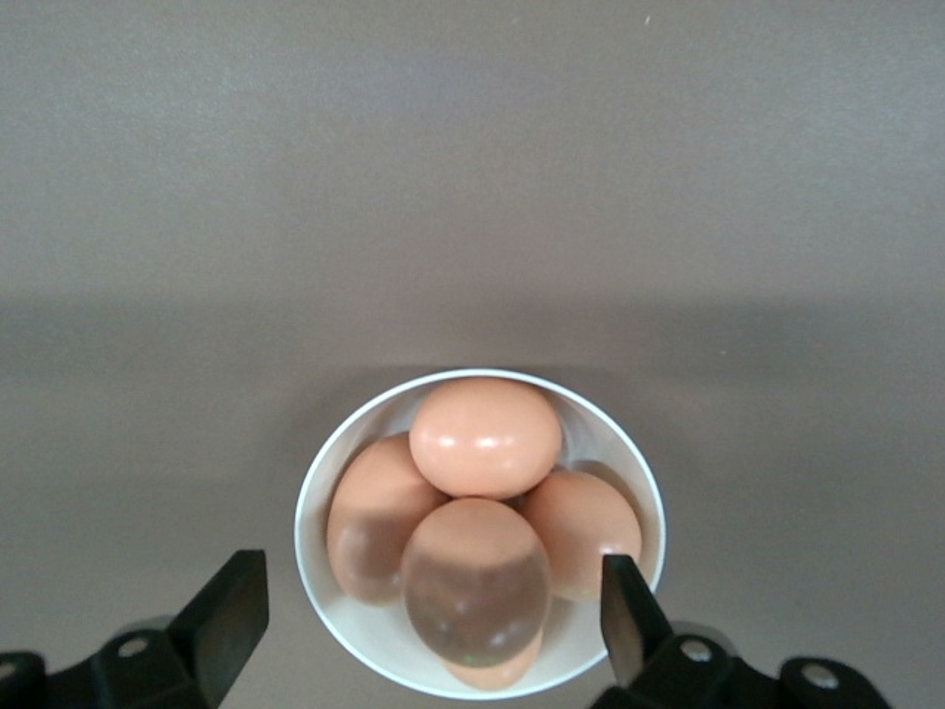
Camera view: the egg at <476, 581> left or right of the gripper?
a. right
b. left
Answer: a
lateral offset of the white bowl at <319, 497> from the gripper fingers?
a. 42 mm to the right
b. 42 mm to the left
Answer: b
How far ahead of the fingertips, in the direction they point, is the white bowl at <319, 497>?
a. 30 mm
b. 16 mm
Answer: a
